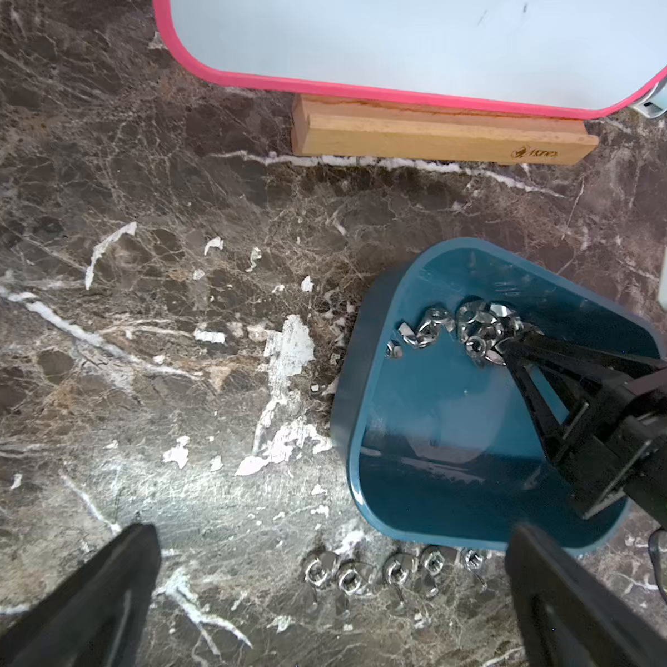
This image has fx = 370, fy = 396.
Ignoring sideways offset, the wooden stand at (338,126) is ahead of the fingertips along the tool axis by 14 cm.
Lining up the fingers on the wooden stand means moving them 0 cm to the right and 9 cm up.
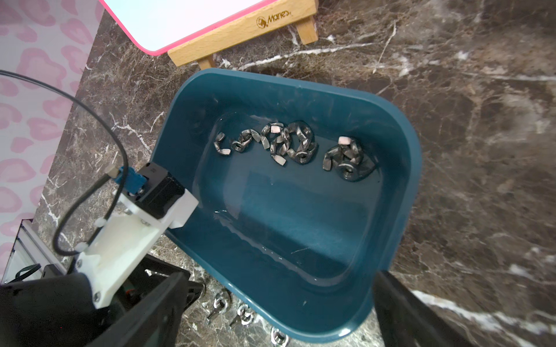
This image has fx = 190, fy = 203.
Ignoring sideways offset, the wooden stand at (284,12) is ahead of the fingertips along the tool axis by 18 cm.
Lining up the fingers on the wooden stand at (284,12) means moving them 1 cm to the right and 14 cm up.
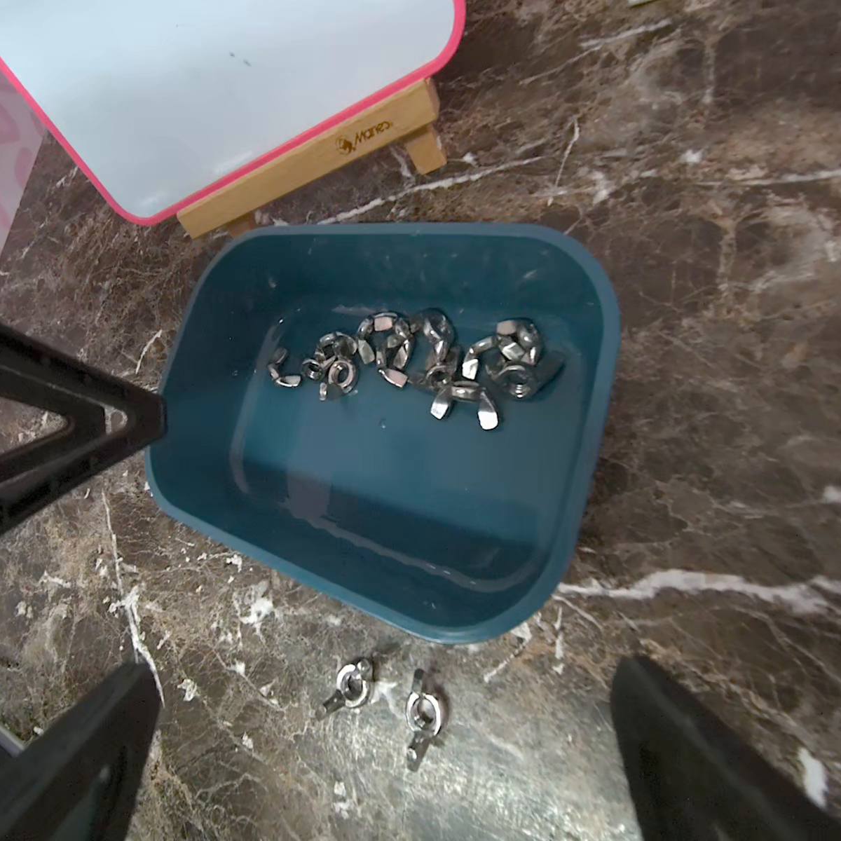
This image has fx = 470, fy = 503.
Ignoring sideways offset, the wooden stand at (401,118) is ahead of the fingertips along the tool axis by 25 cm.
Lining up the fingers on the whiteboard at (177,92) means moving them 13 cm to the left and 13 cm up.
